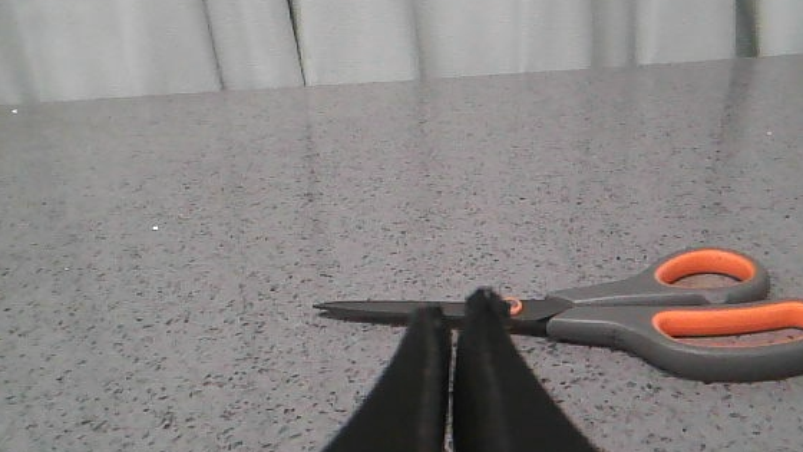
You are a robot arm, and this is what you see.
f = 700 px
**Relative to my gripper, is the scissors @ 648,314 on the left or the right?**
For the scissors @ 648,314, it's right.

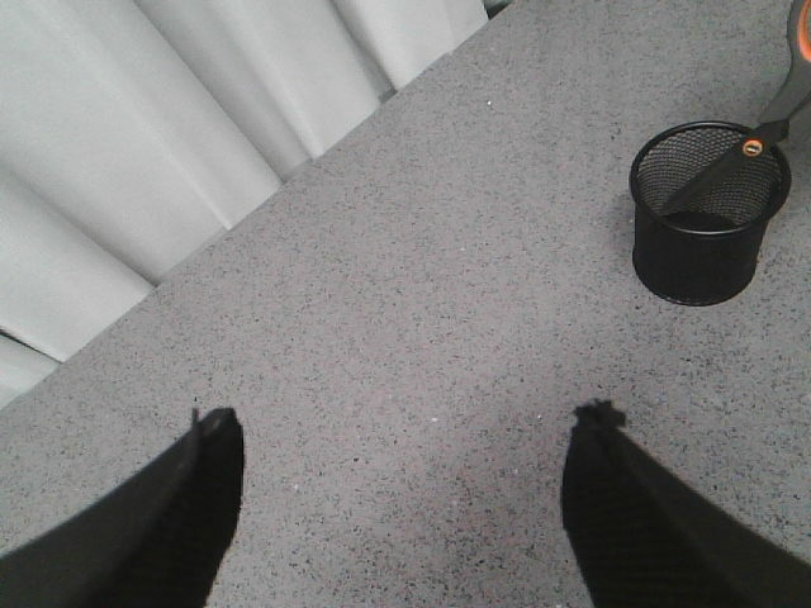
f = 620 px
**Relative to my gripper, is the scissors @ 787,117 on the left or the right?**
For the scissors @ 787,117, it's right.

